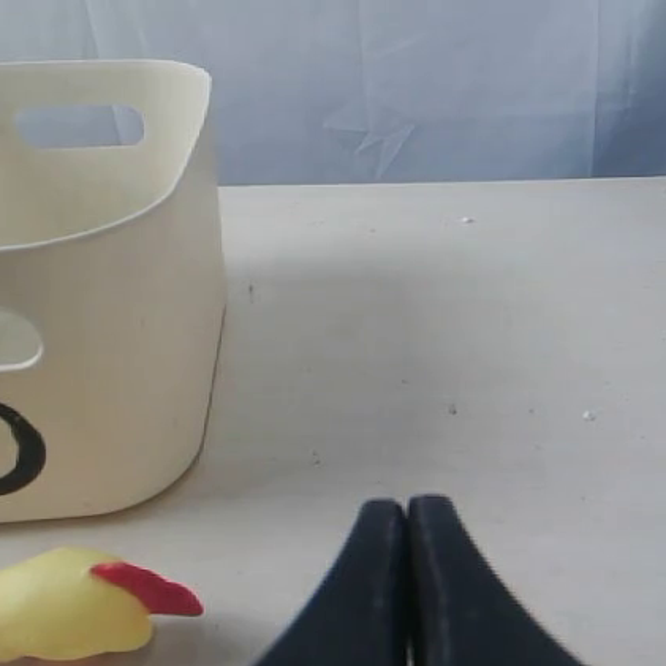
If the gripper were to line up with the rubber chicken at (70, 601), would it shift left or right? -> My answer: left.
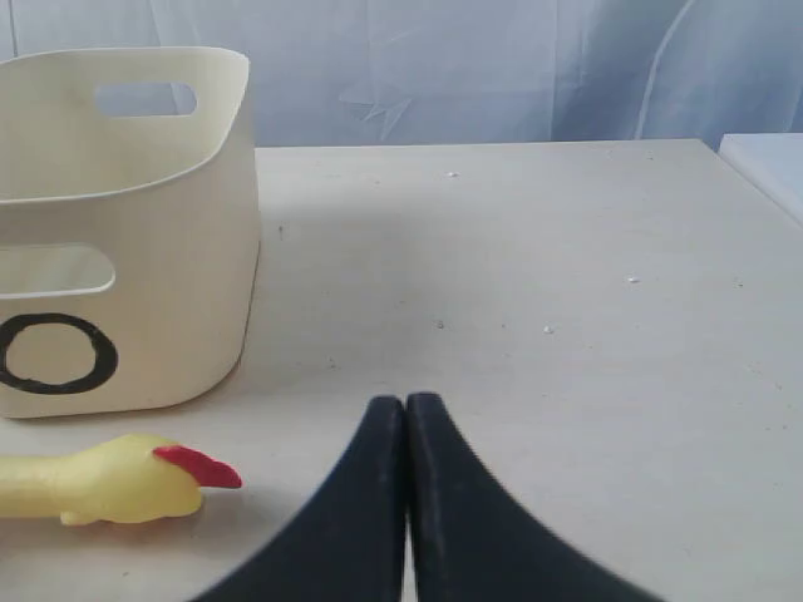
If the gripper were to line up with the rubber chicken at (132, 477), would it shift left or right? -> My answer: left.
